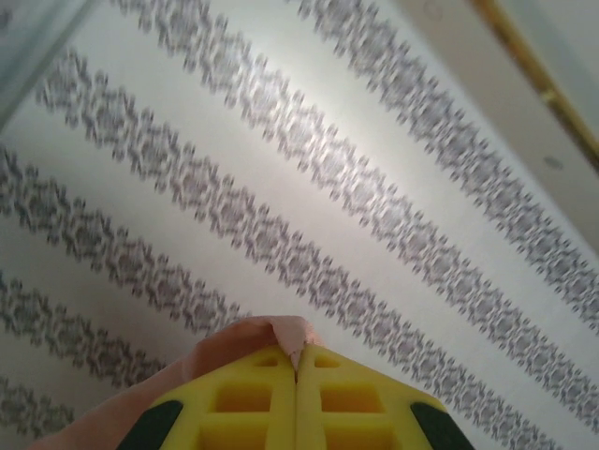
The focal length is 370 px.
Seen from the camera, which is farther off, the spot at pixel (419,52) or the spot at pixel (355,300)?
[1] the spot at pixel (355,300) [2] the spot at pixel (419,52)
[1]
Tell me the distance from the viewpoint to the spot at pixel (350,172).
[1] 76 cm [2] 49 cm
[2]
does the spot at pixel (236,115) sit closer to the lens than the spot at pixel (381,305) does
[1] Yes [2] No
[1]
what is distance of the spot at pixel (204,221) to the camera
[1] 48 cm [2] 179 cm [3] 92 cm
[1]
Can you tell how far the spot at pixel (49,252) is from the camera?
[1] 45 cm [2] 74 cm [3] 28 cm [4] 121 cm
[1]
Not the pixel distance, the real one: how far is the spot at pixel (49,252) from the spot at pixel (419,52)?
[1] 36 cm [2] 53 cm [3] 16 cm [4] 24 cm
[2]
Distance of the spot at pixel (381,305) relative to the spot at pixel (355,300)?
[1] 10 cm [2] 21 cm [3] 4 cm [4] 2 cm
[3]
